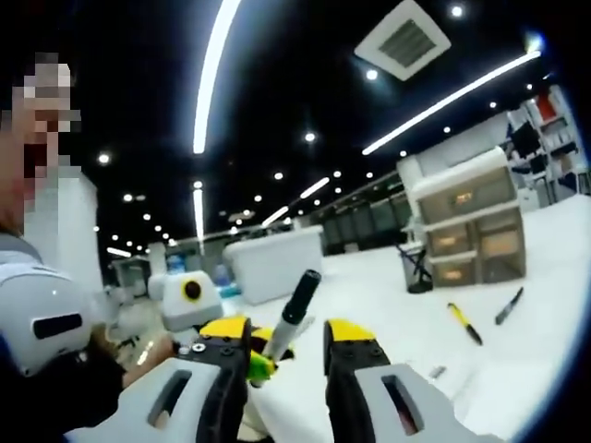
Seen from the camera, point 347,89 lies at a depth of 2.185 m.
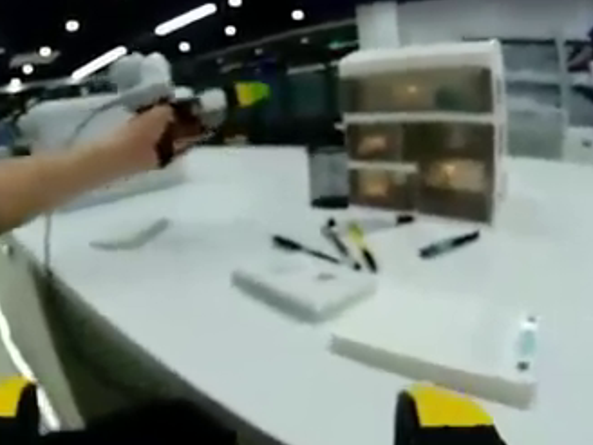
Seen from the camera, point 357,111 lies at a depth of 0.539 m.
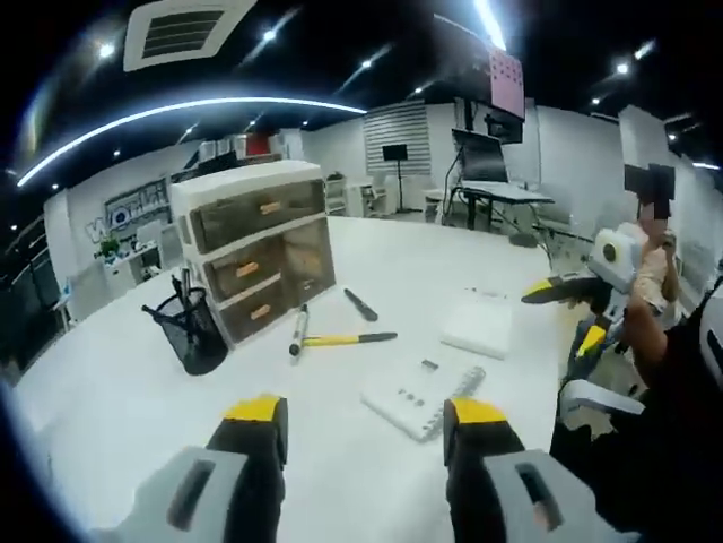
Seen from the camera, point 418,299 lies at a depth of 0.393 m.
